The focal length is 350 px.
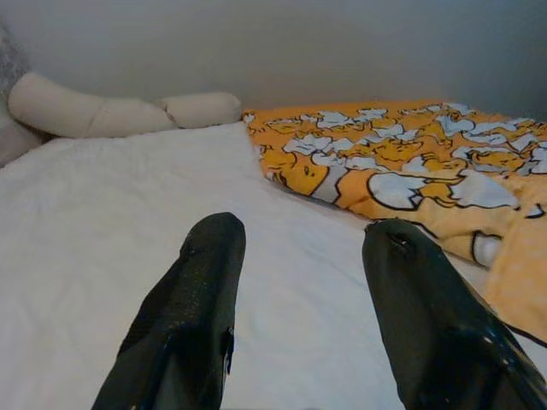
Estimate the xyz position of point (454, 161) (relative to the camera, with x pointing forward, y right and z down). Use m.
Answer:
(0.790, 0.407, -0.101)

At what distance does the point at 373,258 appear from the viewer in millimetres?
93

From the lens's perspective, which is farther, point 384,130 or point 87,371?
point 384,130

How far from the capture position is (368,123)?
1130 millimetres

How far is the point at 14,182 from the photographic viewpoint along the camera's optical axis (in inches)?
33.54

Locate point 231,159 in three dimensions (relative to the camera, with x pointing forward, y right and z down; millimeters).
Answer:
(916, -116, -123)

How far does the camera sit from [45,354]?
38.8cm

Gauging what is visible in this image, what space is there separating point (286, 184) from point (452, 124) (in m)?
0.688

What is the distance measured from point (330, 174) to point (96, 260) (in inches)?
16.75

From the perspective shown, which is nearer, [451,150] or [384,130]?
[451,150]

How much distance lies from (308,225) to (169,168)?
1.458 feet

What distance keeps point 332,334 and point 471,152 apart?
2.221ft

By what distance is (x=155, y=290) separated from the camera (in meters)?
0.069

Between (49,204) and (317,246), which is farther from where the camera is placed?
(49,204)

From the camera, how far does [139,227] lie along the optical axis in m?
0.628

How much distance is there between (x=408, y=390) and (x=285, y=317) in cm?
36.2

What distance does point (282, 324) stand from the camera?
41.2cm

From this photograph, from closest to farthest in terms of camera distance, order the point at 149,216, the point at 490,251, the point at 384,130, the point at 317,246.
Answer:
1. the point at 490,251
2. the point at 317,246
3. the point at 149,216
4. the point at 384,130

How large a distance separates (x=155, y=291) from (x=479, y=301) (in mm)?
63

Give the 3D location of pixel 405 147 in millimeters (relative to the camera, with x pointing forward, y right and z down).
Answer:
(902, 337, -153)

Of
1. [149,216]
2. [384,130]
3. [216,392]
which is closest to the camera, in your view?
[216,392]

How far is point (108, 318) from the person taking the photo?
43.2cm

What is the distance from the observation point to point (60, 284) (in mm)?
495
